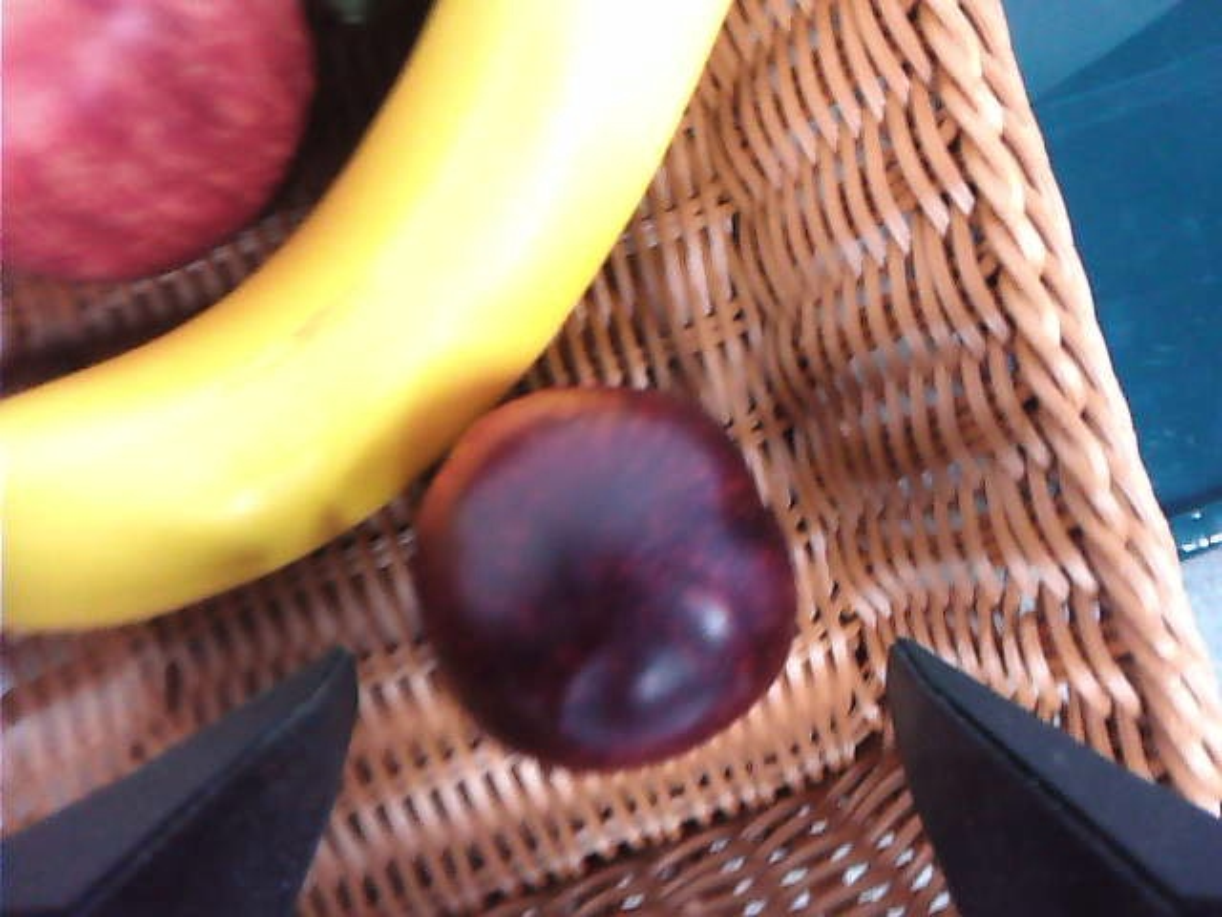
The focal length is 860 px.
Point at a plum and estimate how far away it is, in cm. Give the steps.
Pixel: (608, 572)
Endpoints: (535, 394), (671, 757)
Span in pixels = √((671 − 535)² + (757 − 394)²) = 388 px
Physical span ≈ 5.5 cm
Depth = focal length × physical span ÷ span in pixels = 860 × 5.5 ÷ 388 = 12.2 cm
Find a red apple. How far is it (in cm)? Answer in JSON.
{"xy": [144, 125], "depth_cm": 11.5}
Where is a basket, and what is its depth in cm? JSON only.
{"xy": [919, 381], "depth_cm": 14.8}
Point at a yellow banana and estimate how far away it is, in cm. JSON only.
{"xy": [323, 363], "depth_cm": 13.1}
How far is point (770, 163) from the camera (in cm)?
16.4
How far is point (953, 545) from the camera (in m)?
0.151
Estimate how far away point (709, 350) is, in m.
0.178
